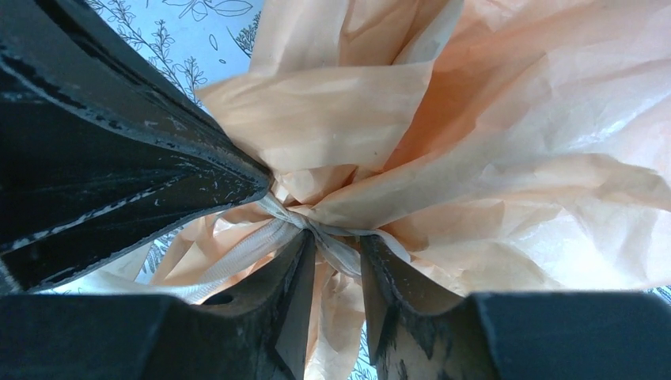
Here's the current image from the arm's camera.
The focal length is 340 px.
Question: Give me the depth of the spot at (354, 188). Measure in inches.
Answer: Roughly 4.5 in from the viewpoint.

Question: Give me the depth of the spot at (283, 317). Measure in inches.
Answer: Roughly 2.9 in from the viewpoint.

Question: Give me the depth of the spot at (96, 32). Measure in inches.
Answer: Roughly 3.0 in from the viewpoint.

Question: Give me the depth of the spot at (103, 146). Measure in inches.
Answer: Roughly 3.3 in from the viewpoint.

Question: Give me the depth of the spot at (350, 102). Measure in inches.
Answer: Roughly 3.7 in from the viewpoint.

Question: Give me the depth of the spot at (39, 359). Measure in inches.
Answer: Roughly 1.2 in from the viewpoint.

